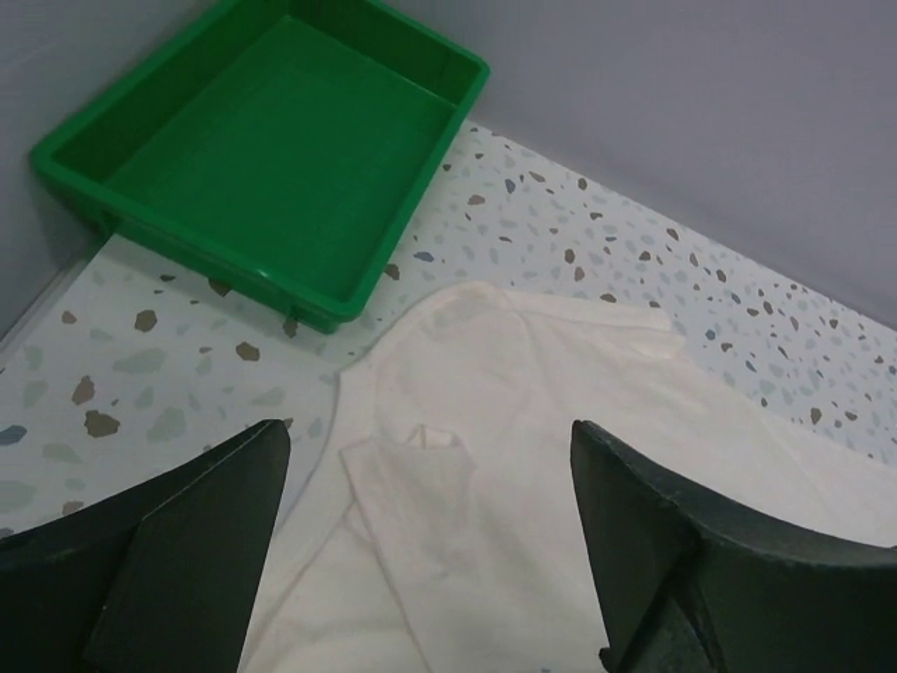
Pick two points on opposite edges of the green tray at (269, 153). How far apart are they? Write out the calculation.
Physical size ≈ 24.3 cm
Edge pixels: (142, 64), (412, 210)
Apparent size = sqrt((412 - 142)^2 + (210 - 64)^2) = 307 px
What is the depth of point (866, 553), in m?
0.067
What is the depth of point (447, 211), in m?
0.555
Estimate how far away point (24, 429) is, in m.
0.344
